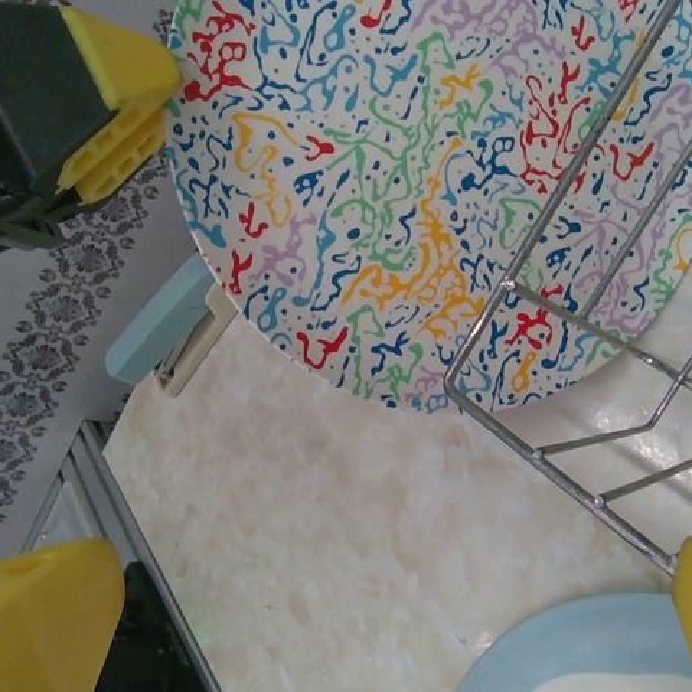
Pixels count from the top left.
what's the side-to-side gap from the fingers to the dish rack seen at (626,361)
Report lengths in meters. Digits only. Positive means right. Answer: 0.117
Along the approach axis only, how far from the fingertips to the floral plate seen at (424,188)? Report lengths in meters. Digits only. Answer: 0.190
Lateral offset direction of the floral plate seen at (424,188) relative to the TCP: left or right? Answer: right
If the gripper moves 0.1 m in the direction it points, is it still short of the dish rack seen at (626,361), or not? (Y/N) Answer: Y
